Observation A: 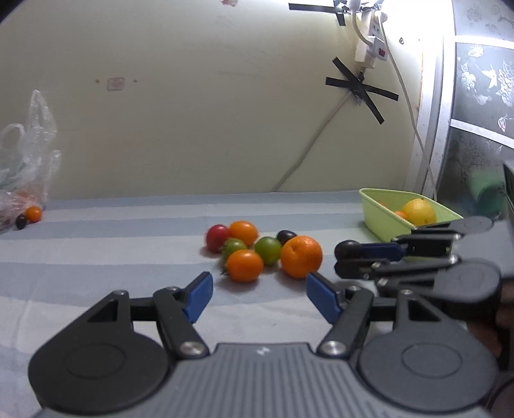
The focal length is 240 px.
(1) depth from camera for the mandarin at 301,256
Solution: 0.22 m
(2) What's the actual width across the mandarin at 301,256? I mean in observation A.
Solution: 0.04 m
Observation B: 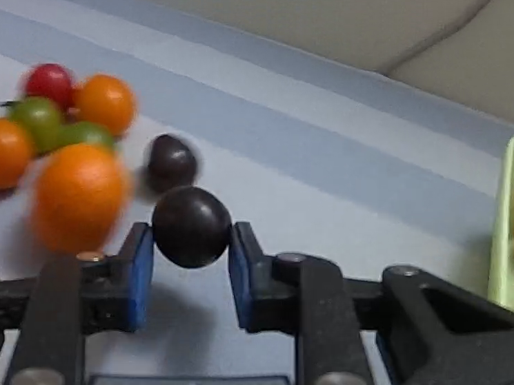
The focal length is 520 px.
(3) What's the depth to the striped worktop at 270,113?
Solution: 0.31 m
